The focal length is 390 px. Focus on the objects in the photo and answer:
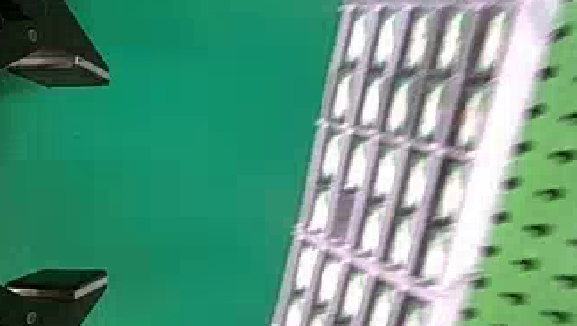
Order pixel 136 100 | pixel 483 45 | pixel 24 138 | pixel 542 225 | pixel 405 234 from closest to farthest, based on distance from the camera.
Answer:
pixel 24 138, pixel 136 100, pixel 483 45, pixel 405 234, pixel 542 225

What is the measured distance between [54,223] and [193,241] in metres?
0.154

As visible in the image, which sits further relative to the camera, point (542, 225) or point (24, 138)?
point (542, 225)

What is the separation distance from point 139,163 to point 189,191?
7.0cm

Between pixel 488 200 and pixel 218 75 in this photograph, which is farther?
pixel 488 200

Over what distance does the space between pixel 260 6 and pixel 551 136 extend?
403 millimetres

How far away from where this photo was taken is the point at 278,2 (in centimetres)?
45.3

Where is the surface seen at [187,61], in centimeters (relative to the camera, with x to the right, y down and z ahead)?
(-10.1, -10.1, 38.4)

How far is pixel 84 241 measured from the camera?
346 mm

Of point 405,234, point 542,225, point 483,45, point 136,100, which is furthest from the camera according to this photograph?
point 542,225

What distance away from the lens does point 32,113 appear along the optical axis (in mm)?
296

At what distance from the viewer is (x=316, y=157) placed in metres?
0.558

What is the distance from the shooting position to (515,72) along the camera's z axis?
0.436m

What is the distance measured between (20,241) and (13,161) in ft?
0.225

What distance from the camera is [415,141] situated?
0.462 meters

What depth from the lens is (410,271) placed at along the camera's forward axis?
460 mm

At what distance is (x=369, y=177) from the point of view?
0.502 metres

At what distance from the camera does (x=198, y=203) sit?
0.434 m

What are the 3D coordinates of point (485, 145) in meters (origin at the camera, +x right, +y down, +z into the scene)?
(0.213, -0.019, 0.424)

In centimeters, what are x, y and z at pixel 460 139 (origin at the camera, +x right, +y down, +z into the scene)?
(18.8, -2.5, 42.9)

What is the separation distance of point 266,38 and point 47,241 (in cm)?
31.0

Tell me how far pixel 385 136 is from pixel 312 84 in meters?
0.123

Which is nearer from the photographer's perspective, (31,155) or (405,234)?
(31,155)
